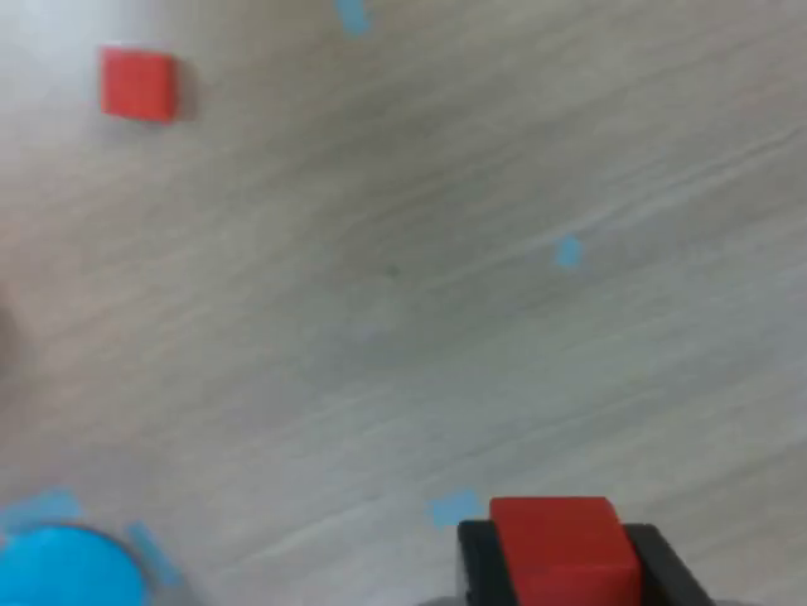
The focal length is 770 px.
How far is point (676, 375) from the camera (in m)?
0.414
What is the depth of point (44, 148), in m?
0.342
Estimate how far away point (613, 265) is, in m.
0.388
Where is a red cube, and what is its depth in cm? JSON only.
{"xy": [139, 78], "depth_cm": 31.1}
